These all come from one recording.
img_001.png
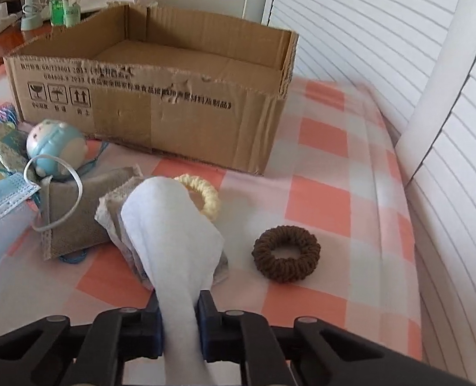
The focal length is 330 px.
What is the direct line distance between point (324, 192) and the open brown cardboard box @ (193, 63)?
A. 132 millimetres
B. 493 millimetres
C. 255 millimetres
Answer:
C
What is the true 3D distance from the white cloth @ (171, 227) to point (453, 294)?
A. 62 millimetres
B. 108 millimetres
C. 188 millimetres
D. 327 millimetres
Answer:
D
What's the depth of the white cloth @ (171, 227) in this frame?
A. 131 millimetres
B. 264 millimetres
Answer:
A
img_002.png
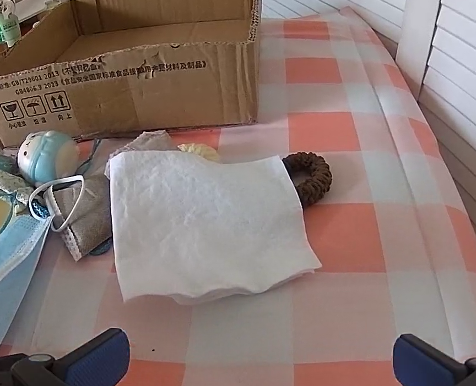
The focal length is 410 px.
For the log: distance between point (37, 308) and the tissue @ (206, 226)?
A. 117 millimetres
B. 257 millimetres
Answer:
A
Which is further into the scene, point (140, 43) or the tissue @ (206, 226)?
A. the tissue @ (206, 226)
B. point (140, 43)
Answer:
B
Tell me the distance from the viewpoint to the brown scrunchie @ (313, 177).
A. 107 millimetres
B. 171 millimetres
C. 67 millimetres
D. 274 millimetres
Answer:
D
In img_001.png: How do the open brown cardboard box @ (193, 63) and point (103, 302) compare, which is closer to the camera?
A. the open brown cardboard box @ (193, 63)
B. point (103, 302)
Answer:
B
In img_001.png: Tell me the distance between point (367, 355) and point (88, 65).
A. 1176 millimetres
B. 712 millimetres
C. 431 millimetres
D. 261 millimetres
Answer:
D
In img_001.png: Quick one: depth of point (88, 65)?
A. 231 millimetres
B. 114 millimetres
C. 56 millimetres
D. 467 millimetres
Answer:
A
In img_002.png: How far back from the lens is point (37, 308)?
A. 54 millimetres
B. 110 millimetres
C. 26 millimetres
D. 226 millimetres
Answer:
D
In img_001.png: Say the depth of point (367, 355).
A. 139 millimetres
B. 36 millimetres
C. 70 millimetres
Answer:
C
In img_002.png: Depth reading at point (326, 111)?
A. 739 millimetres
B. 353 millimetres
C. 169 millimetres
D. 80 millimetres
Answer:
B
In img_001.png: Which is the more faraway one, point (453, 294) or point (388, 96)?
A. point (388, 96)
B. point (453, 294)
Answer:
A
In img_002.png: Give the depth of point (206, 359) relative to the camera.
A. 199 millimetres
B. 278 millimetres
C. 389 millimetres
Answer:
A
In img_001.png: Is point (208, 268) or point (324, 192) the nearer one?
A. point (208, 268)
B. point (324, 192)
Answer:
A
